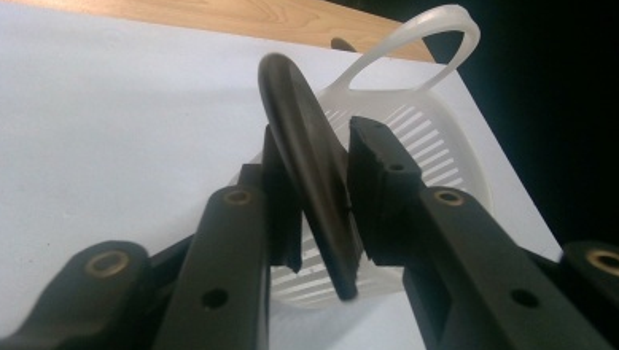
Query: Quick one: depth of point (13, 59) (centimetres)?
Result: 16.4 cm from the camera.
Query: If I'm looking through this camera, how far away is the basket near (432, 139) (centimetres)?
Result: It's about 22.6 cm away.
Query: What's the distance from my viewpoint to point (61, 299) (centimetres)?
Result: Depth: 5.2 cm.
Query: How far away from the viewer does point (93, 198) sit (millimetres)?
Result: The depth is 159 mm.
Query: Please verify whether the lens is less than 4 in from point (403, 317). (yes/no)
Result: no
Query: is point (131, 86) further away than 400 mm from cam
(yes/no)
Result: no
